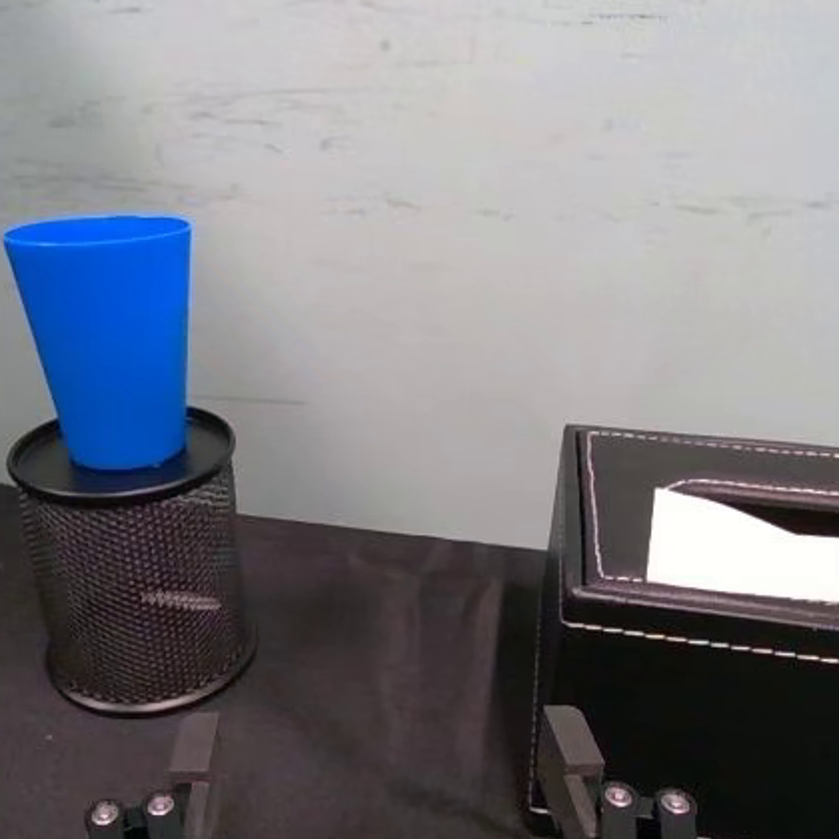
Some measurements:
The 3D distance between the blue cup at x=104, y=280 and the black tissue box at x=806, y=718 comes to 23.8 centimeters.
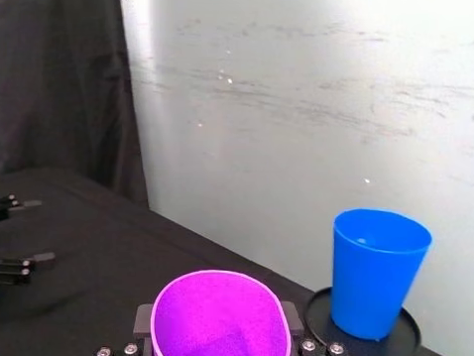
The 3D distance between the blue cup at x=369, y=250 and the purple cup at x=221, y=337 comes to 13.2 centimeters.
